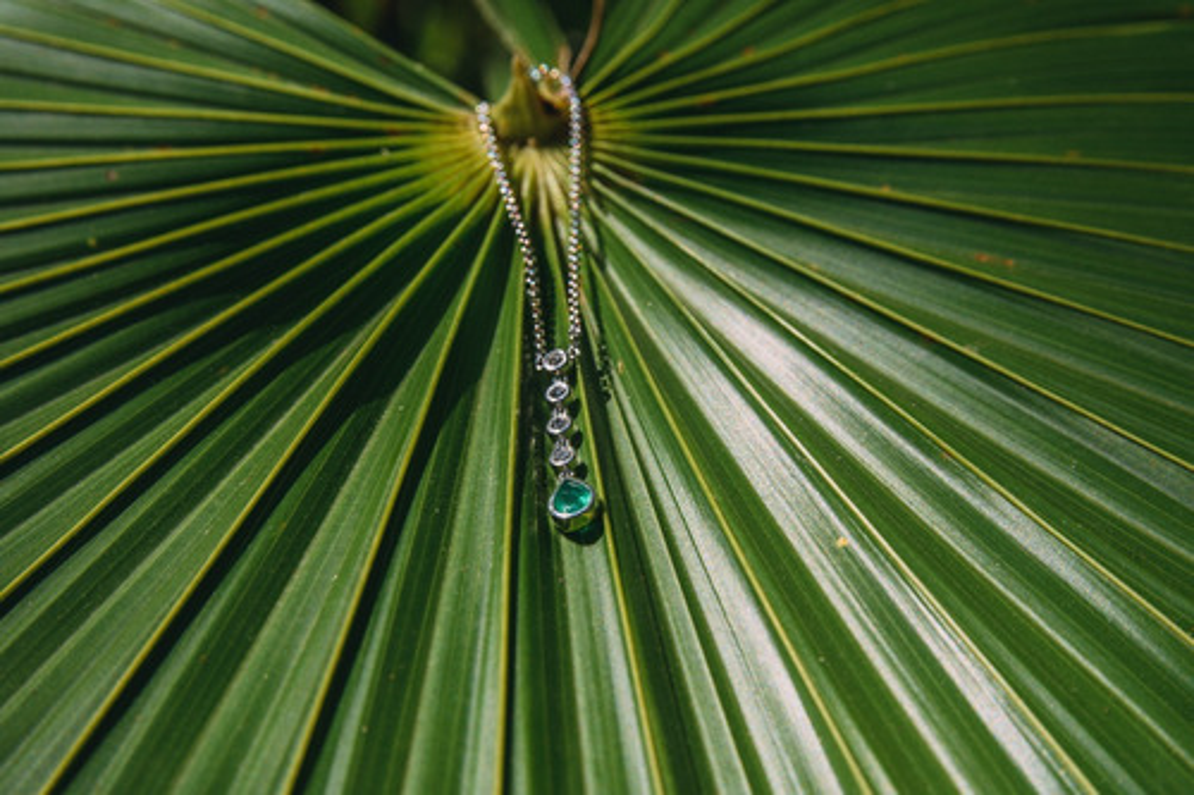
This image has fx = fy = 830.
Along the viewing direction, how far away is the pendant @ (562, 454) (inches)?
About 8.7 in

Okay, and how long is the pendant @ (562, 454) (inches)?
About 1.8 in

